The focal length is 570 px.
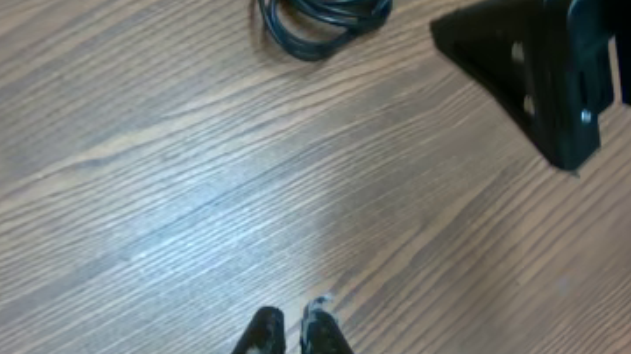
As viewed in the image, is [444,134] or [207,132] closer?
[207,132]

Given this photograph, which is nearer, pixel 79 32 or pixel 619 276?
pixel 79 32

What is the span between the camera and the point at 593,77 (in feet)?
0.558

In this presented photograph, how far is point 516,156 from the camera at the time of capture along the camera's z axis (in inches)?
18.60

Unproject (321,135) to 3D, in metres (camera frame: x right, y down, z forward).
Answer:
(0.004, -0.032, 0.437)

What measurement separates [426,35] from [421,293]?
0.715 ft

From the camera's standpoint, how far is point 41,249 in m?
0.369

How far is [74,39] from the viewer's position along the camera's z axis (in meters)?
0.415

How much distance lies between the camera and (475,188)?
45.5 centimetres

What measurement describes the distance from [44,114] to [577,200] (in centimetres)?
41.8

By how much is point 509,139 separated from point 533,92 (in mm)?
307

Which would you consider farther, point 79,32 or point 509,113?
point 79,32

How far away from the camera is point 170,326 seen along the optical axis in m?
0.374

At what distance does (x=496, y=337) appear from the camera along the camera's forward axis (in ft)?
1.390

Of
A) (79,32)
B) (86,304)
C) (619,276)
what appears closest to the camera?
(86,304)

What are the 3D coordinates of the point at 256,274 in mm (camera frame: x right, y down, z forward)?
(-41, 66, 396)

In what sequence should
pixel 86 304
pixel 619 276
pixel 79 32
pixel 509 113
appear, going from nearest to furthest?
pixel 509 113, pixel 86 304, pixel 79 32, pixel 619 276

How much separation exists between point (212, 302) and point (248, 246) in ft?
0.145

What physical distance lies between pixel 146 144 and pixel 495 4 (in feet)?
0.937

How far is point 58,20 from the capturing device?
41.6 centimetres

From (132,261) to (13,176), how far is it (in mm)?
99

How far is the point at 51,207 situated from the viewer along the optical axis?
37.8 cm

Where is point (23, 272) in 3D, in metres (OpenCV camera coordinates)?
(-0.187, 0.061, 0.363)
